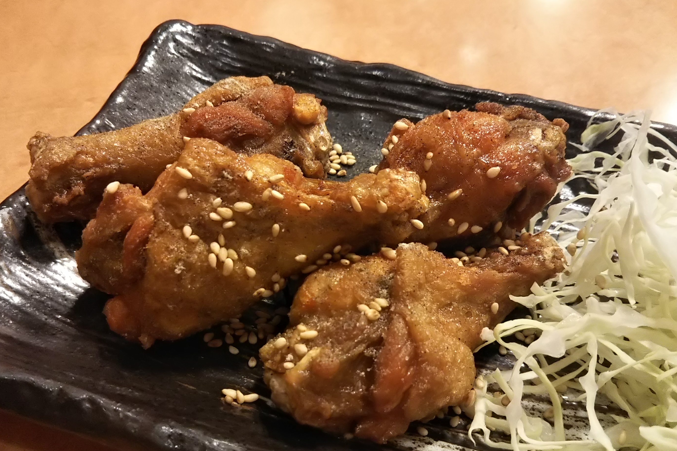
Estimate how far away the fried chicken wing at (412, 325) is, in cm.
16.8
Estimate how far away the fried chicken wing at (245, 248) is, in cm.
17.9
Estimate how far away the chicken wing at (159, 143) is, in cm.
20.6
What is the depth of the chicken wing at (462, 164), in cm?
20.2
